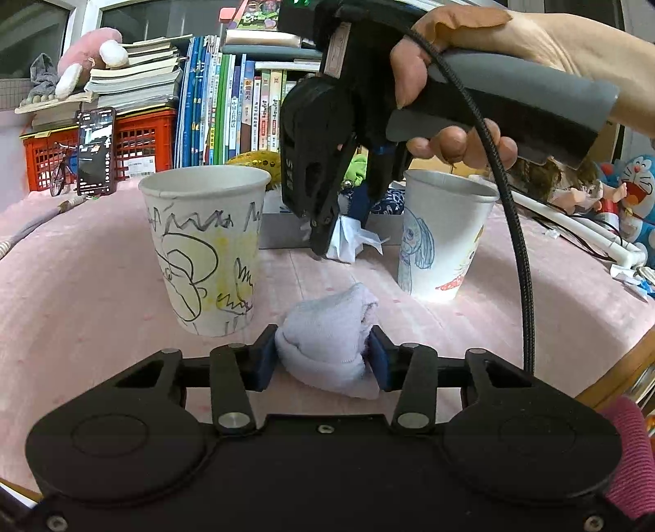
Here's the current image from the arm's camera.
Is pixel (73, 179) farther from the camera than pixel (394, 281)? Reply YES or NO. YES.
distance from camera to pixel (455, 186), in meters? 0.24 m.
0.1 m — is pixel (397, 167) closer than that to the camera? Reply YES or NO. NO.
